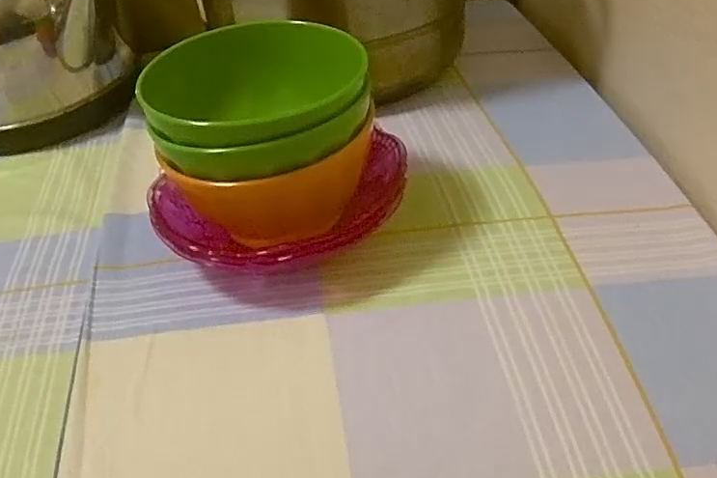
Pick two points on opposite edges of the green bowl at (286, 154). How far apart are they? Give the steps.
Physical size ≈ 12.4 cm
Edge pixels: (168, 162), (364, 121)
Size in the image = √((364 − 168)² + (162 − 121)²) = 200 px
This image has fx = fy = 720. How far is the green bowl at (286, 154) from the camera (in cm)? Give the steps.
Distance from the camera = focal length × physical size / size in the image = 720 × 12.4 / 200 = 44.6 cm
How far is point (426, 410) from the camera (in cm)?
40.3
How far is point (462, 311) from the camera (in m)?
0.452
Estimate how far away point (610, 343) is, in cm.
41.3
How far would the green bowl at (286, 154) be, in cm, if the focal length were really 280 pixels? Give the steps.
Distance from the camera = focal length × physical size / size in the image = 280 × 12.4 / 200 = 17.4 cm
